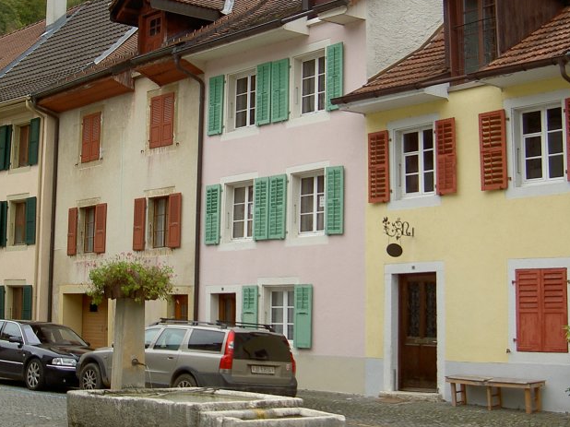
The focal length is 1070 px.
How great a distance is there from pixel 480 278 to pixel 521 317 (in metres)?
1.04

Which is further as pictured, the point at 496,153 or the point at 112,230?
the point at 112,230

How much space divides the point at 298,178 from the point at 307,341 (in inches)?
134

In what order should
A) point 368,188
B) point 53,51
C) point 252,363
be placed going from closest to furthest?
point 252,363 < point 368,188 < point 53,51

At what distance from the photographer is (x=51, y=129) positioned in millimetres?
30308

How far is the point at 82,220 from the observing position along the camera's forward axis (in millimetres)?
28922

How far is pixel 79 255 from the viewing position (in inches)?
1134

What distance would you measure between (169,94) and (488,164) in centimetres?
1024

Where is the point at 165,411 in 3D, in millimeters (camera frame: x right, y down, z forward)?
(-1216, 2020, 10853)

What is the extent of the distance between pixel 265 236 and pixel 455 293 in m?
5.09

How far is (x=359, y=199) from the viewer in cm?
2059

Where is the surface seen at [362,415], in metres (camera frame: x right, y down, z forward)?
(1.19, 3.14, 16.76)

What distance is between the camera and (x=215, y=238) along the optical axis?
23.7 m

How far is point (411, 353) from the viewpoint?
19725 mm

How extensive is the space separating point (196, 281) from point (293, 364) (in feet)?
22.3

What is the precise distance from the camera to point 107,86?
27.4 m

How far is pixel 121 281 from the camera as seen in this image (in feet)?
45.5

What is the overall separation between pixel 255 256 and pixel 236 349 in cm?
587

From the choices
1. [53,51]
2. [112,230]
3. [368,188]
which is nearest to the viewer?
[368,188]

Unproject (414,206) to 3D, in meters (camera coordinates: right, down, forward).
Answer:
(2.34, -0.14, 19.53)

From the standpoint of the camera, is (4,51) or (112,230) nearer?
(112,230)

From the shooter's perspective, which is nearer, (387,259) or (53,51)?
(387,259)

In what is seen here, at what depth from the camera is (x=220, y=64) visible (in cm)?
2436
